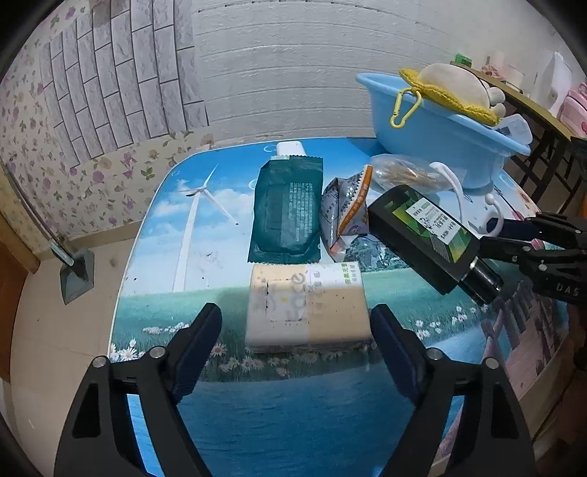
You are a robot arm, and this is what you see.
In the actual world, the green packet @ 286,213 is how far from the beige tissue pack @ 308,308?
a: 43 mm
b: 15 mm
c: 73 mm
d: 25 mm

c

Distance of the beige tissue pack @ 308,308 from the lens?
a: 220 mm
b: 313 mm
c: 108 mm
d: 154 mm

c

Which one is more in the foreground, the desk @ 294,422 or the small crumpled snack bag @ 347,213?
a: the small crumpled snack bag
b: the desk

b

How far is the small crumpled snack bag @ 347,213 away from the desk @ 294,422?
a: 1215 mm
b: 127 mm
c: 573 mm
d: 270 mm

b

